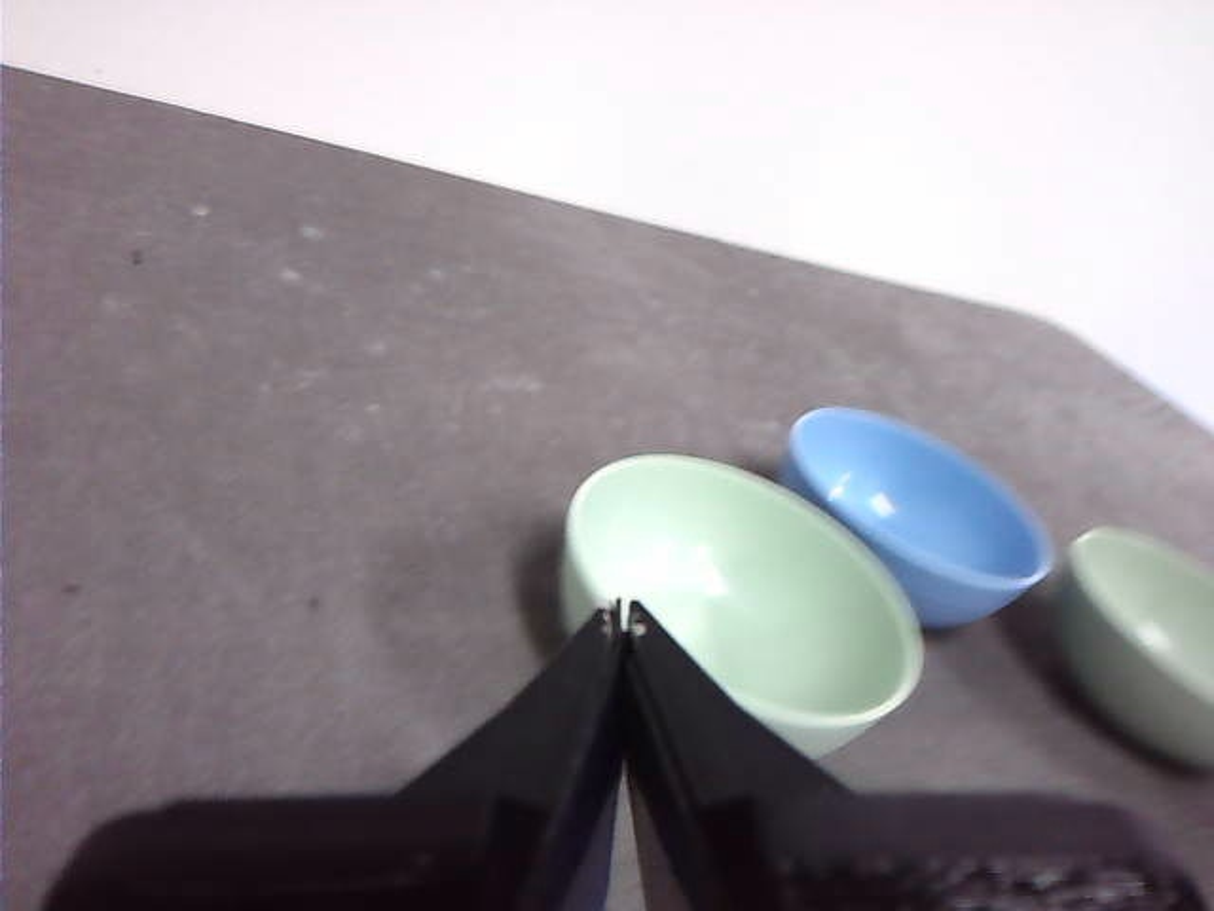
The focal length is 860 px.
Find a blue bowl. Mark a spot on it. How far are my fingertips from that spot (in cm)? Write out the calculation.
Where the fingertips would meet: at (620, 630), depth ≈ 13.3 cm
Blue bowl: at (915, 515), depth ≈ 49.0 cm
Ahead = object depth - fingertip depth = 49.0 - 13.3 = 35.7 cm
Right of the fingertips ≈ 16.7 cm
Down from the fingertips ≈ 0.6 cm
Total distance = sqrt(ahead^2 + right^2 + down^2) = sqrt(35.7^2 + 16.7^2 + 0.6^2) = 39.4 cm
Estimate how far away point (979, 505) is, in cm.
47.5
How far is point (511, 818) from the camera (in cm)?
6.2
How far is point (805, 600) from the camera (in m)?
0.360
